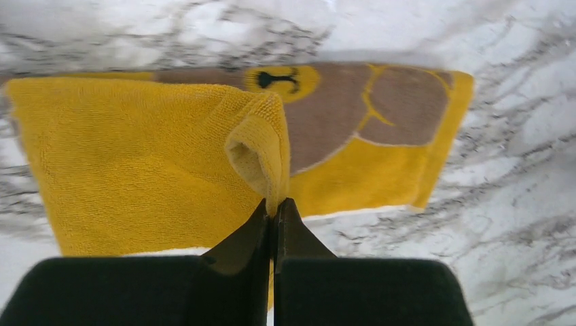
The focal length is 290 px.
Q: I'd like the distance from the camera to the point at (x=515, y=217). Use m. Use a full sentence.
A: The depth of the point at (x=515, y=217) is 0.305 m.
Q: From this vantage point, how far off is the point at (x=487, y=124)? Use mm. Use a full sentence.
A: Seen from the camera, the point at (x=487, y=124) lies at a depth of 246 mm.
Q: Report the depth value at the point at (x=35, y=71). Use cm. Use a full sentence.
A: The point at (x=35, y=71) sits 17.8 cm from the camera.
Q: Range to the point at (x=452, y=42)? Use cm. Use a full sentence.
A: The depth of the point at (x=452, y=42) is 21.0 cm.
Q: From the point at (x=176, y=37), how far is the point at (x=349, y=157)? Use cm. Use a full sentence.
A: The actual distance between the point at (x=176, y=37) and the point at (x=349, y=157) is close to 14.7 cm.
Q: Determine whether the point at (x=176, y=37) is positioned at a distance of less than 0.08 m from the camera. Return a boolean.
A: false
